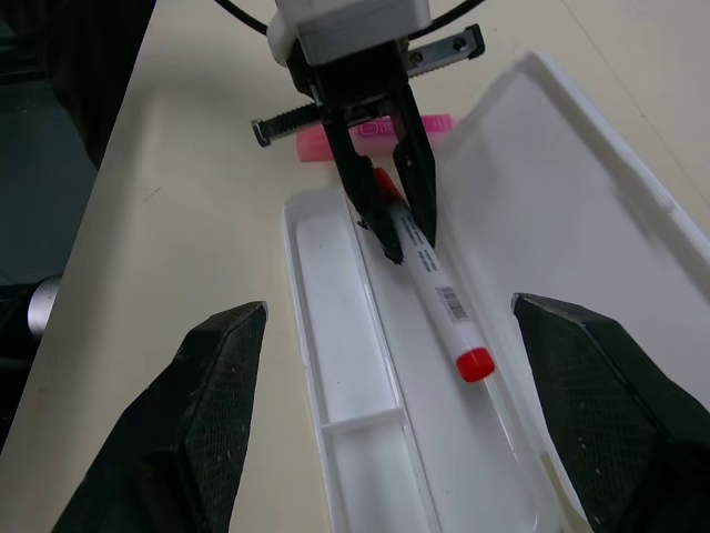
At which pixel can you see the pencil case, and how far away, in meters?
(577, 200), 0.179 meters

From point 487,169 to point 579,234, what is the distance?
64 mm

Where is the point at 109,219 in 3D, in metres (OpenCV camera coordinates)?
(-0.152, -0.030, 0.275)

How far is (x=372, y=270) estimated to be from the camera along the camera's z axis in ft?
0.809

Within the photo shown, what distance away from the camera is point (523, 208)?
20.4 centimetres

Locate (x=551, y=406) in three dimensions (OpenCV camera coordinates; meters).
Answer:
(0.040, 0.028, 0.086)

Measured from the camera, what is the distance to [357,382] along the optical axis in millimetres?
215

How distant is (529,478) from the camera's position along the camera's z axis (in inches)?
7.41

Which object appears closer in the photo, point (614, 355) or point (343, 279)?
point (614, 355)

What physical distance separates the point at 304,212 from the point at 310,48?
0.429 feet

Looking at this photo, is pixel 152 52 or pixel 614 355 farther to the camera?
pixel 152 52

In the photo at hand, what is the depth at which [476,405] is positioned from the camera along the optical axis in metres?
0.205

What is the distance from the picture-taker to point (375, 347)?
0.224 metres

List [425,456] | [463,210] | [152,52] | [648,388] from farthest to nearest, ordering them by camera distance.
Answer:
[152,52] > [463,210] > [425,456] > [648,388]

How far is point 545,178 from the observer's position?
19.4 cm

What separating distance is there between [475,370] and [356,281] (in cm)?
8.8

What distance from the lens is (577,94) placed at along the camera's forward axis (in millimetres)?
181

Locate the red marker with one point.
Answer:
(427,288)

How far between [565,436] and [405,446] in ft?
0.423
